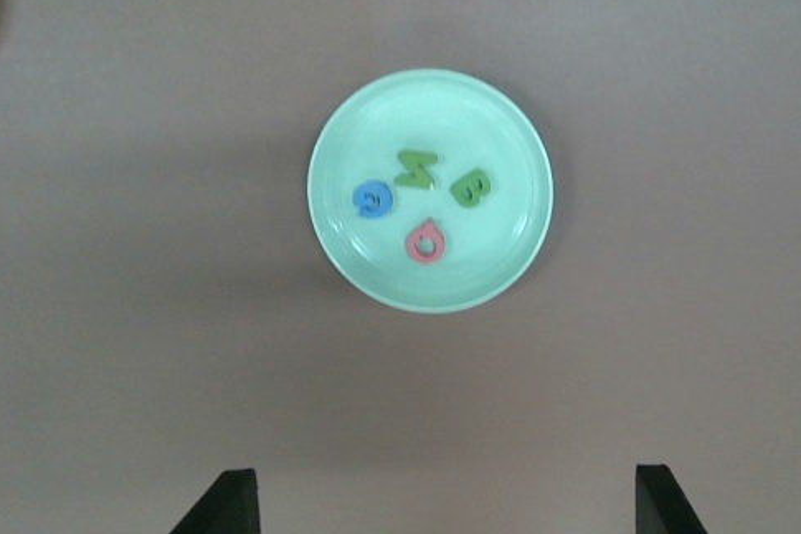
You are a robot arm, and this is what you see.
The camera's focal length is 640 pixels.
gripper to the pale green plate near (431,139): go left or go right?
Pretty sure it's left.
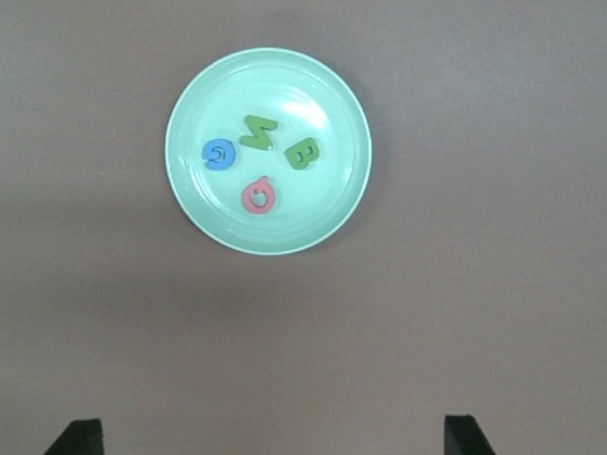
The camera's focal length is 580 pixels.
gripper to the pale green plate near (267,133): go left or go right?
Pretty sure it's left.
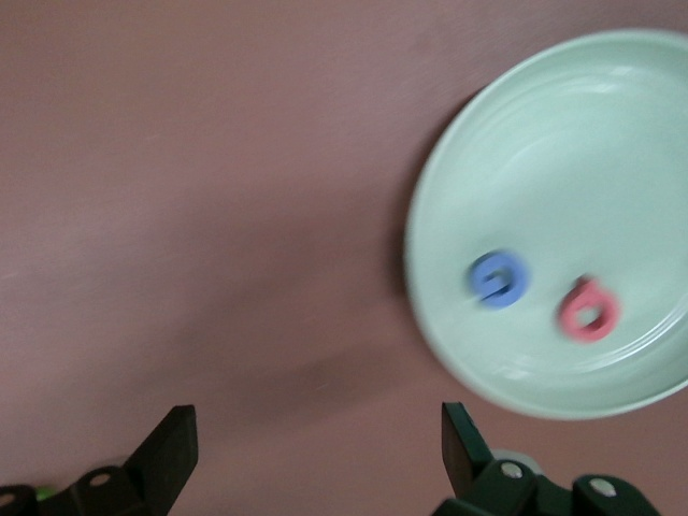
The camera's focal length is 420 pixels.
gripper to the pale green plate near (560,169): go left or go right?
Pretty sure it's right.
